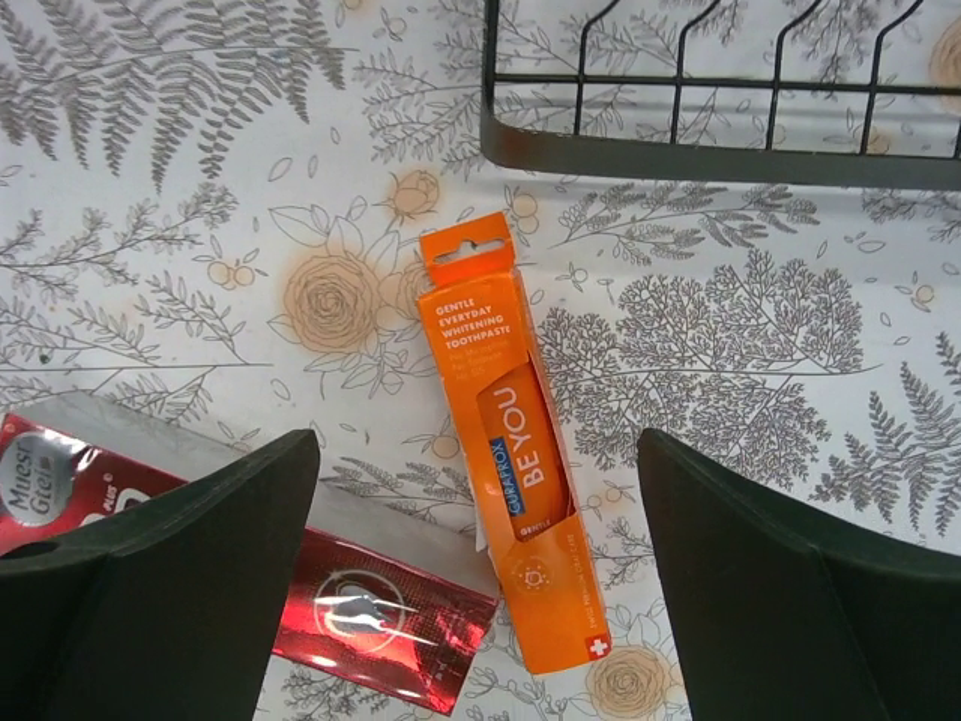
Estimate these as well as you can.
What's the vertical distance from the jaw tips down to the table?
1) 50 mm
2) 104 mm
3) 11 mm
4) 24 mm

2

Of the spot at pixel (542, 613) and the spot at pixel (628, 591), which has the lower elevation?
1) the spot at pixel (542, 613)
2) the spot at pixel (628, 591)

2

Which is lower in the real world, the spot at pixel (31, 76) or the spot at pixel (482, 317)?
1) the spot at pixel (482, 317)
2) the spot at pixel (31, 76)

2

